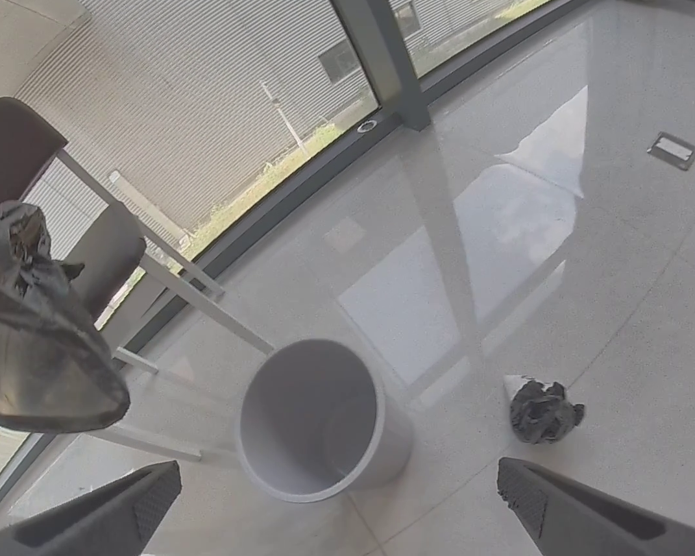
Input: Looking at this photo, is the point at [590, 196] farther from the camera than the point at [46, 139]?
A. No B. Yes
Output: B
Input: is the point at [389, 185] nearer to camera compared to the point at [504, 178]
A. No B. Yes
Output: A
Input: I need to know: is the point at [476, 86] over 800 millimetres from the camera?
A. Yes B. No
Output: A
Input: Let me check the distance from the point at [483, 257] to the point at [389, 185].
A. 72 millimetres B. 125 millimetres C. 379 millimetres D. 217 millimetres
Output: C
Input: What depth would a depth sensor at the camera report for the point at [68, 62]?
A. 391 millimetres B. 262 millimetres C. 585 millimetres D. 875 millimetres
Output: C
